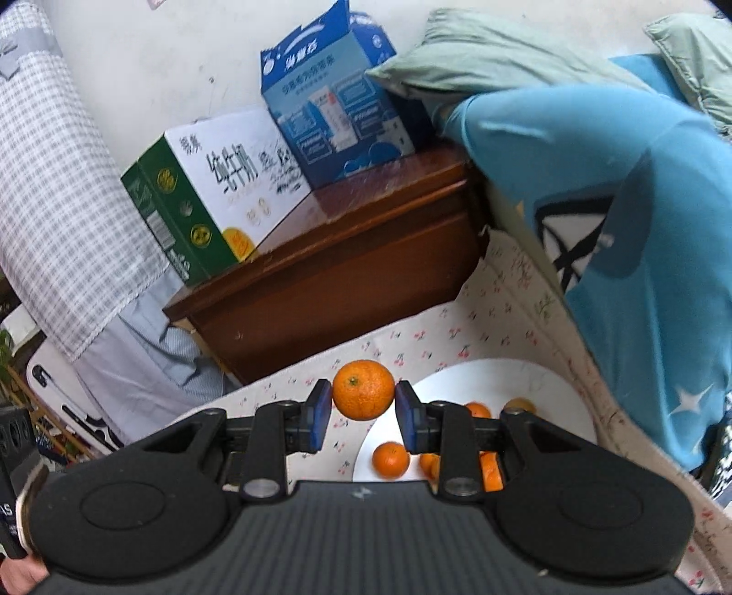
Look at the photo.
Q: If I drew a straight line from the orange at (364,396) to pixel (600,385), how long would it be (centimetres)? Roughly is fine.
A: 15
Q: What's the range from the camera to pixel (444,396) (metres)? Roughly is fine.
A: 0.31
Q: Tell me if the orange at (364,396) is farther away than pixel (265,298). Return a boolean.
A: False
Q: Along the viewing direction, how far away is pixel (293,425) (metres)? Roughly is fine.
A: 0.10
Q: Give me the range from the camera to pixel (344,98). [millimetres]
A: 484
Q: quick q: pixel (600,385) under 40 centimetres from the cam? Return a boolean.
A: True
